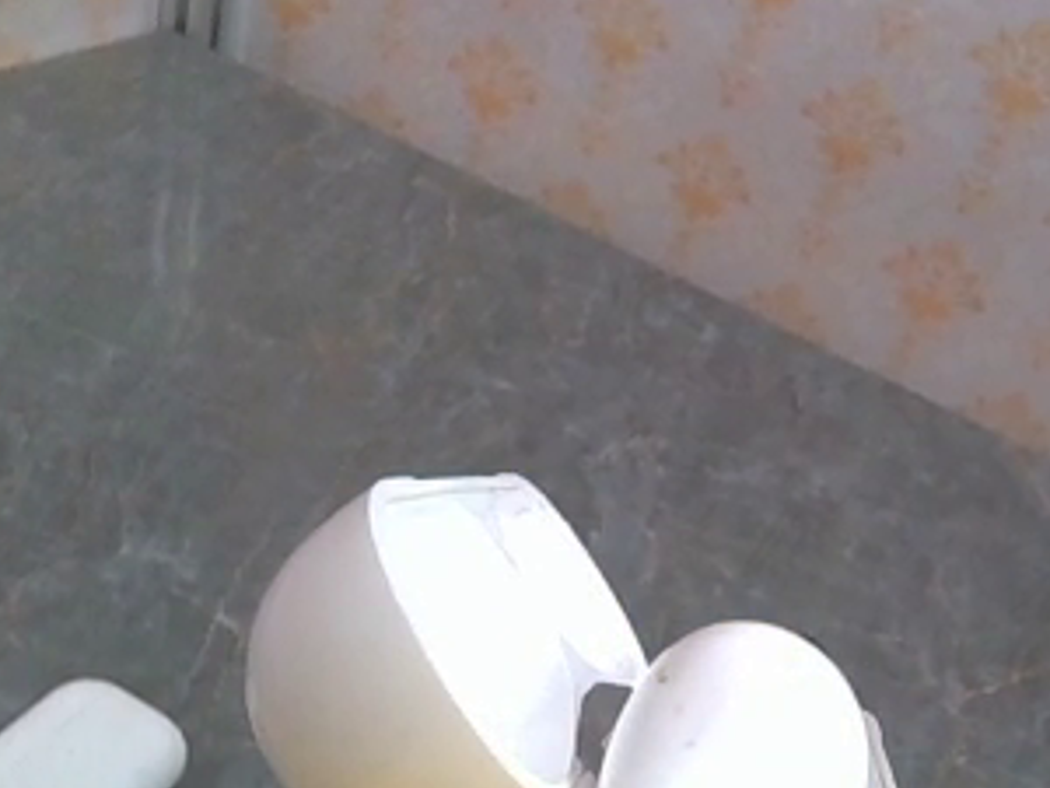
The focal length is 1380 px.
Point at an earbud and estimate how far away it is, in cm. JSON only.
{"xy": [733, 782], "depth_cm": 7.2}
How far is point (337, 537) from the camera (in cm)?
7.2
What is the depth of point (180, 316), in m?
0.582
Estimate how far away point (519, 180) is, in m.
0.822
